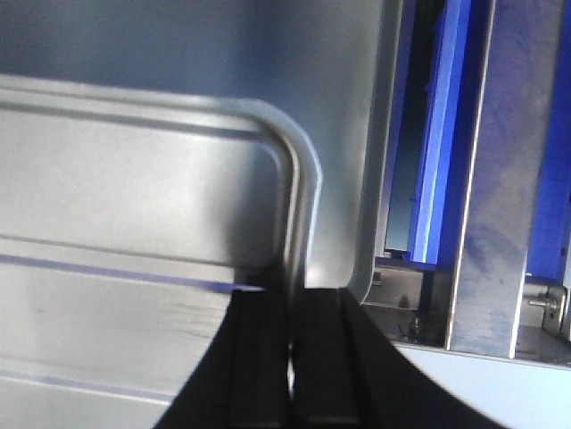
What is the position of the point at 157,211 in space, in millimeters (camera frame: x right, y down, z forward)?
(-41, 4, 140)

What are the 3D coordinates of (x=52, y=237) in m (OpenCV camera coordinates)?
(-0.076, 0.012, 0.144)

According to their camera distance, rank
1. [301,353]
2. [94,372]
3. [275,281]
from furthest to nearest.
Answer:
[94,372] → [275,281] → [301,353]

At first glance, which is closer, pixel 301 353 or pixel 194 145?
pixel 301 353

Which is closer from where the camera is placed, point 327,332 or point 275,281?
point 327,332

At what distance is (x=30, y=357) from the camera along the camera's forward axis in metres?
0.182

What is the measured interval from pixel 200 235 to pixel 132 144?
0.115 feet

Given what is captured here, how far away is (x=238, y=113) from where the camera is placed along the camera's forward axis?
131 mm

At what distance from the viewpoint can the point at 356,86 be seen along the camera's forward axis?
0.246 meters

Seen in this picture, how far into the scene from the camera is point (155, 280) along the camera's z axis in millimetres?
171

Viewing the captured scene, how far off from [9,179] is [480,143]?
21.4 centimetres

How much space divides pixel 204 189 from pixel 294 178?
0.094 feet

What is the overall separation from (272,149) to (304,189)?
0.054 ft

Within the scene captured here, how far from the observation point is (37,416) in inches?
7.69

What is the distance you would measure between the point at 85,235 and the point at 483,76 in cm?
20.7

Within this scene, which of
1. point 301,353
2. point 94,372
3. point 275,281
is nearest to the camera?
point 301,353

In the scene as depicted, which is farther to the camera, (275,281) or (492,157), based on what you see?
(492,157)

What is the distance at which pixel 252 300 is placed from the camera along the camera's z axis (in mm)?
104

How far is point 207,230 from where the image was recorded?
13.9 centimetres

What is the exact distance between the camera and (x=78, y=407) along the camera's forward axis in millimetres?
192

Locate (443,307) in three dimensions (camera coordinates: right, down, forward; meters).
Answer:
(0.085, 0.058, 0.237)

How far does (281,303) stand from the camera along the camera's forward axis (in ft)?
0.342

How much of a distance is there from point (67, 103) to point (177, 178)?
3.9 centimetres
